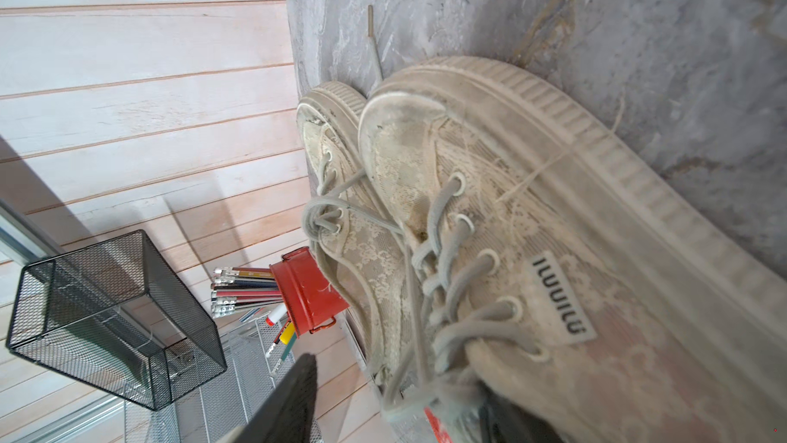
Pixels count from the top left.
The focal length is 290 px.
Horizontal and vertical move so the jaws point at the shoe @ (597, 304)? I need it in centimetres. Digits only. Positive means right and up.
[+5.8, +2.6]
